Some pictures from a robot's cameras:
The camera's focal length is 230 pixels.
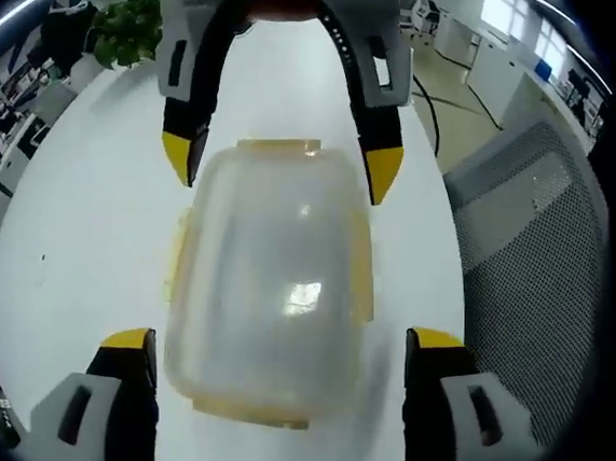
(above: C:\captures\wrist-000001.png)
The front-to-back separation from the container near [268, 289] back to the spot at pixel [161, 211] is 34 millimetres.
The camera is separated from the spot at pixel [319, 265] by 198 millimetres.
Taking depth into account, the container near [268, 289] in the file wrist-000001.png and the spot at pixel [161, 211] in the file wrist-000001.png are 156 millimetres apart.
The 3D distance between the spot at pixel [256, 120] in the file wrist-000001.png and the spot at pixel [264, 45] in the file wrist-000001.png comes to 332 millimetres.
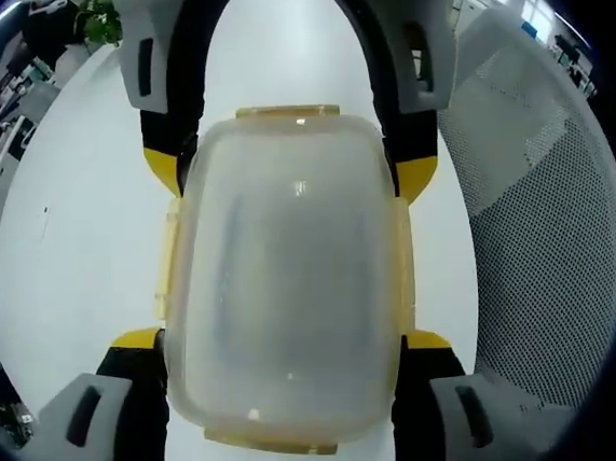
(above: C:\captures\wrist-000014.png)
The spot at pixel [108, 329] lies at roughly 151 millimetres from the camera.
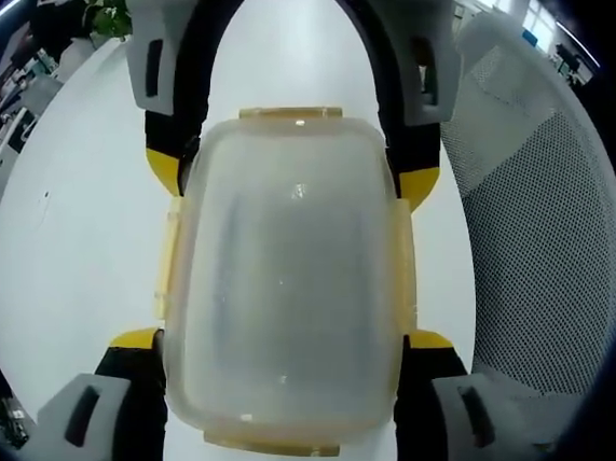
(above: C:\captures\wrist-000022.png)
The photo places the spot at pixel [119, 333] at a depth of 145 millimetres.
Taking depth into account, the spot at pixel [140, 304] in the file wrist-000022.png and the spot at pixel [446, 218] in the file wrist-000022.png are 283 millimetres apart.
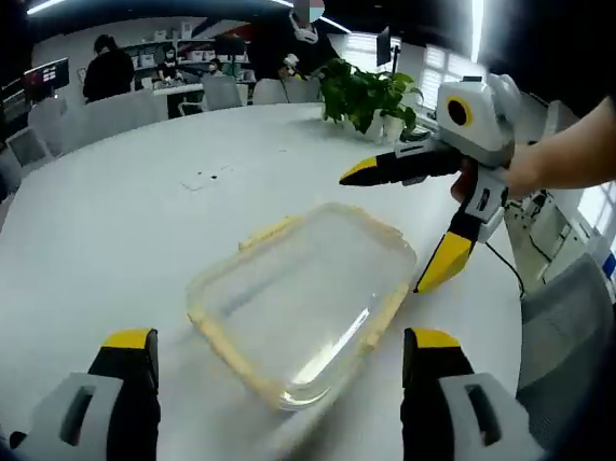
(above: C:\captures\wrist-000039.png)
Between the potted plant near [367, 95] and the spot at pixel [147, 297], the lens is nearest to the spot at pixel [147, 297].
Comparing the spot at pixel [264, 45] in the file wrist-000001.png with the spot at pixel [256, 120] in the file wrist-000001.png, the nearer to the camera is the spot at pixel [256, 120] in the file wrist-000001.png.
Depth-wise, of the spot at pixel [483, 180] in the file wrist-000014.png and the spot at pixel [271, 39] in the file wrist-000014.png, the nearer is the spot at pixel [483, 180] in the file wrist-000014.png.
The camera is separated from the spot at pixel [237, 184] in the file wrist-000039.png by 372 millimetres.
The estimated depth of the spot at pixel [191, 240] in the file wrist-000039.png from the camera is 253 millimetres.
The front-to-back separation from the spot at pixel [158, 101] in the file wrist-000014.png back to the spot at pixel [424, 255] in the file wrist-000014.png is 100 millimetres.
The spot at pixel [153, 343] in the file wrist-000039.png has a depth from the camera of 80 millimetres.
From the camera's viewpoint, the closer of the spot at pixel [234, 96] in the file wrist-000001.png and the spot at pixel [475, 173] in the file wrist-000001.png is the spot at pixel [475, 173] in the file wrist-000001.png.
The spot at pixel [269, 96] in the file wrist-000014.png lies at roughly 230 millimetres from the camera.
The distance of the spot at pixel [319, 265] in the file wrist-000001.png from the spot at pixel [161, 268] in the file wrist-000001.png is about 159 millimetres.
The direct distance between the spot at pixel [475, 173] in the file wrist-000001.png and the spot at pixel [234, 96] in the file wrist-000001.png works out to 364 millimetres.
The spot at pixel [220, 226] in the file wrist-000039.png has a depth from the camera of 283 millimetres.
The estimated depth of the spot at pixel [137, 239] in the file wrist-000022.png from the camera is 175 millimetres.
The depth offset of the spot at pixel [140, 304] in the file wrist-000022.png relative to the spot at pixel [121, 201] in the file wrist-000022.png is -34 millimetres.
